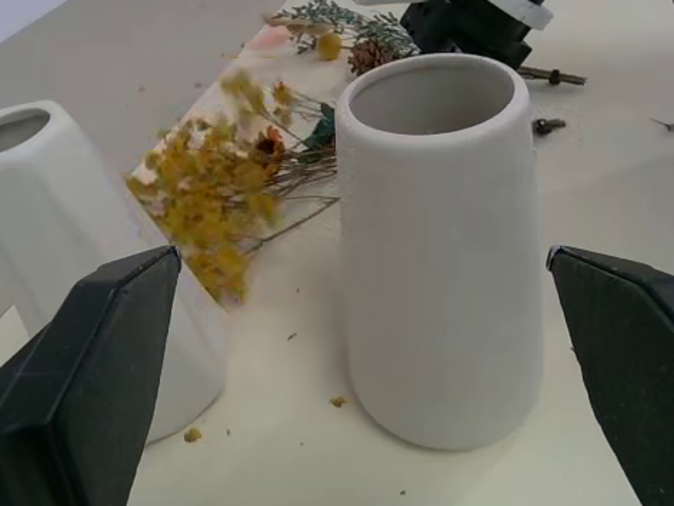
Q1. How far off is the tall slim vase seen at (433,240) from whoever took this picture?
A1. about 16.0 centimetres

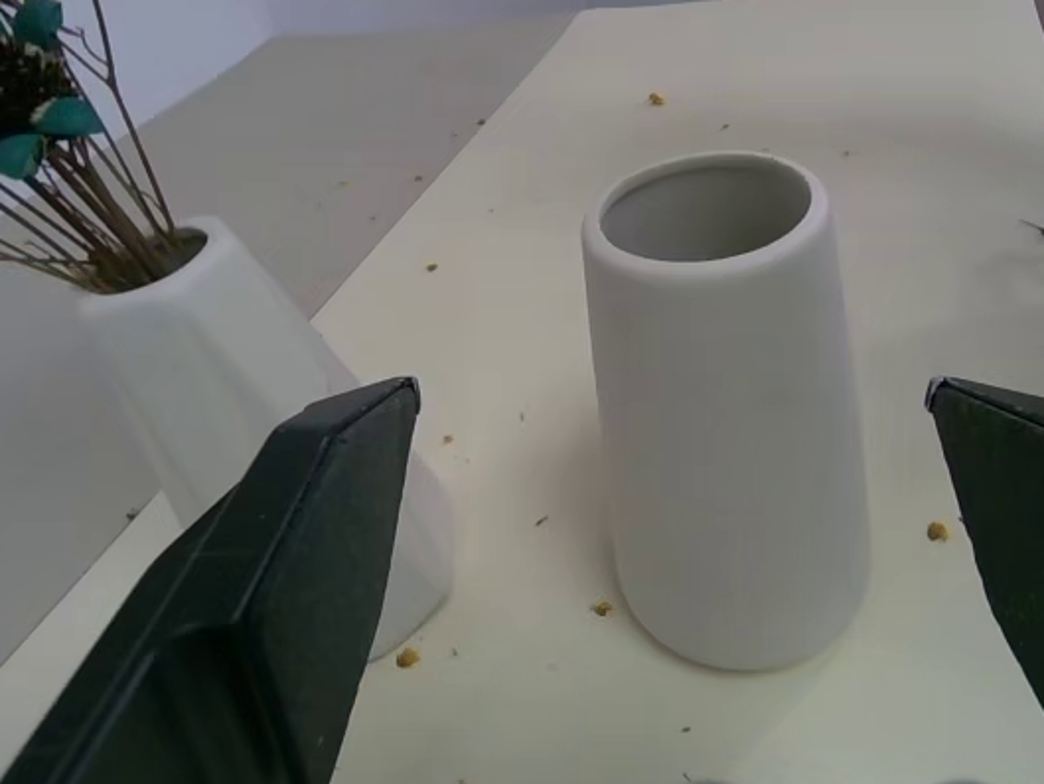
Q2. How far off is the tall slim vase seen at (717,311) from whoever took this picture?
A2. about 15.8 centimetres

